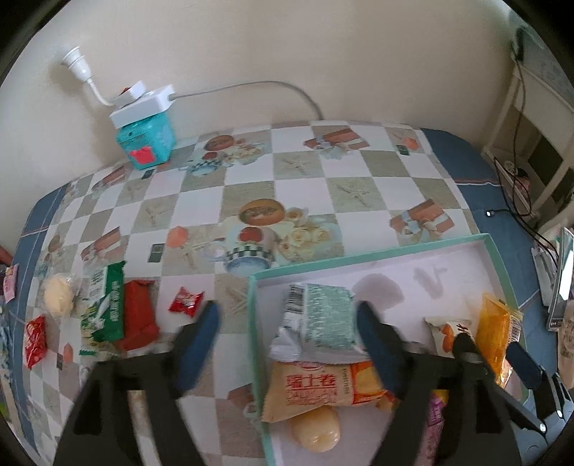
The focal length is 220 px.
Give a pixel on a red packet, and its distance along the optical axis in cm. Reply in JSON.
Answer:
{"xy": [138, 315], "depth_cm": 16.6}

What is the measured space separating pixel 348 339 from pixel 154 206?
289 millimetres

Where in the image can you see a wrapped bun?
(57,294)

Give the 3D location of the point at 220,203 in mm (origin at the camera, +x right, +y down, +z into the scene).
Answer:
(-81, -53, 262)

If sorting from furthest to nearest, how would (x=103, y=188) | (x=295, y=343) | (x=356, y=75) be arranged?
(x=103, y=188) → (x=356, y=75) → (x=295, y=343)

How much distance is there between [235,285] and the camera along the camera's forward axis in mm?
208

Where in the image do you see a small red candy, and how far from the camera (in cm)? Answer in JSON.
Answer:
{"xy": [185, 301], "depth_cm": 18.4}

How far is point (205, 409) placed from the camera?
0.148 m

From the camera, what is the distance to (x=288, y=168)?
0.287 metres

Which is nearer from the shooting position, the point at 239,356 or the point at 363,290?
the point at 239,356

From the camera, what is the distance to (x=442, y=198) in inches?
9.99

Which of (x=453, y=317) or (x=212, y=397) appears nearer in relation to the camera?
(x=212, y=397)

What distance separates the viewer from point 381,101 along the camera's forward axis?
1.050 ft

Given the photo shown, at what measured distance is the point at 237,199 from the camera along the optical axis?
0.263 metres

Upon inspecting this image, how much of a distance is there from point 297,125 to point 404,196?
0.695ft

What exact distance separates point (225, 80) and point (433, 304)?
0.420 m

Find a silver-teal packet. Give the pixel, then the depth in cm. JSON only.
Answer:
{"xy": [318, 319], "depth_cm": 14.8}

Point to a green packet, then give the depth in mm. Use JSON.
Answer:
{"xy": [106, 305], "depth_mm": 148}

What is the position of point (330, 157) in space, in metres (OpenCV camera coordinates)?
(0.065, -0.128, 0.297)

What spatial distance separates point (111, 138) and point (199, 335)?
46.5 cm

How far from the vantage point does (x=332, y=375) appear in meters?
0.134

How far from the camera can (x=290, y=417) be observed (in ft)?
0.398

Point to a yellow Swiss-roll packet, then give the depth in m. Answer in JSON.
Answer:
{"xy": [316, 391], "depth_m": 0.125}
